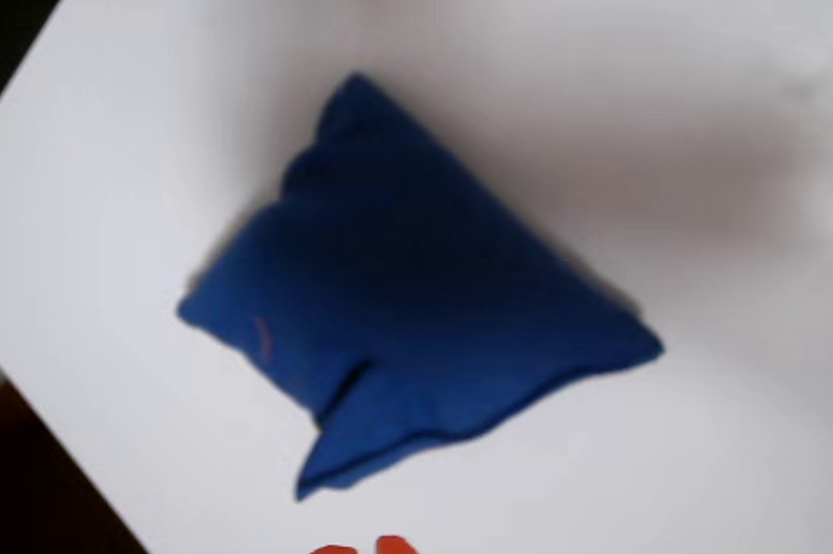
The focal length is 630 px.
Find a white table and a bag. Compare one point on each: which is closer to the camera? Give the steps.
White table: at (699, 11), depth ~ 14.4 cm
Bag: at (421, 296), depth ~ 17.2 cm
Compare the depths: 14.4 < 17.2
Closer to the camera: white table
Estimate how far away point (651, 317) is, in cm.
17.1
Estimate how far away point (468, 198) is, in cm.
17.1
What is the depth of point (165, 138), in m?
0.210
